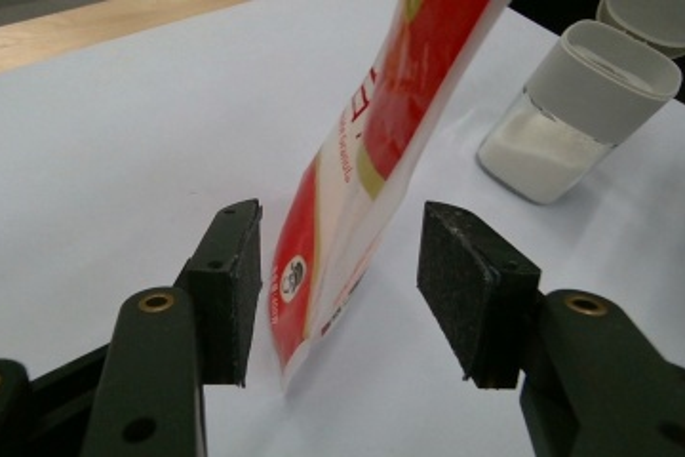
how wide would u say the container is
6.9 cm
